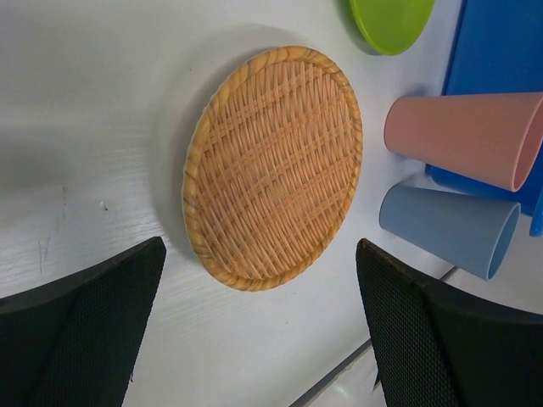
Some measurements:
(1) The lime green plate at pixel (391,25) stays put; if you carried the tan plate at pixel (274,160) there, would you move it right or left across the image?
Solution: right
(2) Judging by the image, which way, down or up, should the tan plate at pixel (274,160) go to reach the lime green plate at pixel (391,25)?
Solution: up
